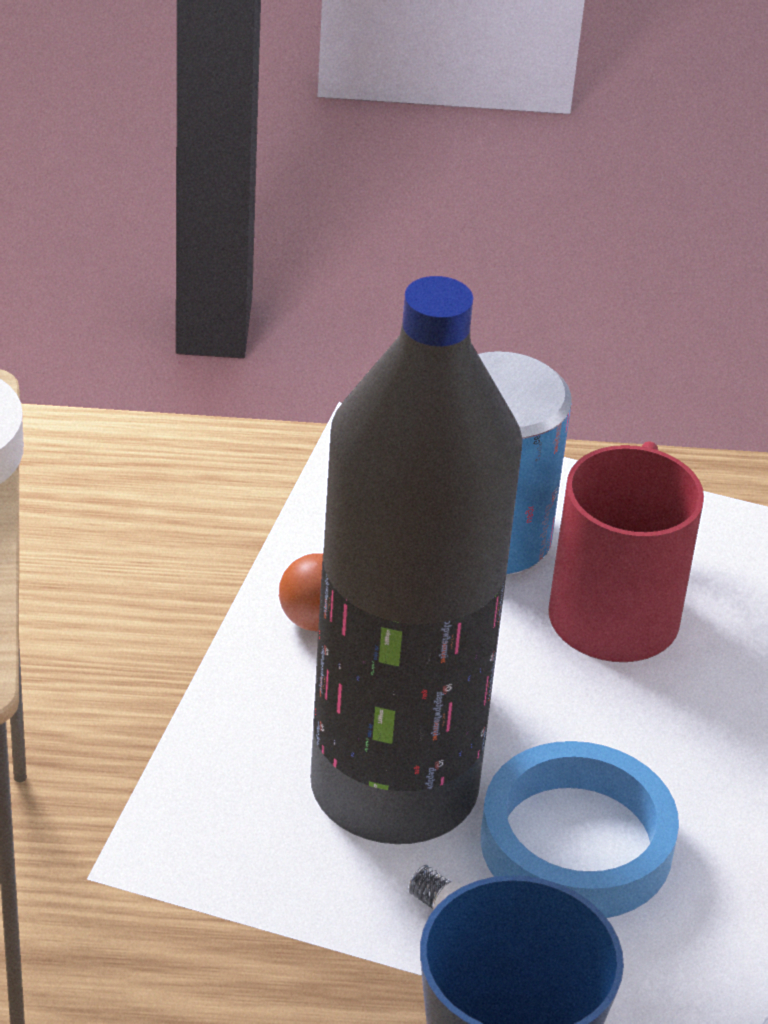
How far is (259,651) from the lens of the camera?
1.341 m

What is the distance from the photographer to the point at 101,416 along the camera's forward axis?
148.3 centimetres

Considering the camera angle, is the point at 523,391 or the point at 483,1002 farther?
the point at 523,391

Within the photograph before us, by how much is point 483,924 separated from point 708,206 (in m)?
2.153

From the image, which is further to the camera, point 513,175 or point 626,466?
point 513,175

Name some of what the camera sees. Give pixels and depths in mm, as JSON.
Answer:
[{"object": "mug", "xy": [623, 570], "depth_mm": 1306}]

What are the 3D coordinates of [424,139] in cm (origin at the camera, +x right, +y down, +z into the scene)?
(5.3, -48.8, 323.0)

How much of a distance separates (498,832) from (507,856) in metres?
0.015

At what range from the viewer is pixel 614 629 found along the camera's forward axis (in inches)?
52.56

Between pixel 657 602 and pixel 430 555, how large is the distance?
0.817 ft

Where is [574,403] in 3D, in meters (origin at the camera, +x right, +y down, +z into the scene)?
(0.219, -0.125, 2.835)

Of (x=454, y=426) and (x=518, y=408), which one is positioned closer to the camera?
(x=454, y=426)

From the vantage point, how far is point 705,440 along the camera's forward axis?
2.798m

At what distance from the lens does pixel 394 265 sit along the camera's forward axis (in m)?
3.016

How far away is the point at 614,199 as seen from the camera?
3.151 meters

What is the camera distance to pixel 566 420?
4.408 feet

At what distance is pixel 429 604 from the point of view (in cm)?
113.4

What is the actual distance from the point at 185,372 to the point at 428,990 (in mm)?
1830
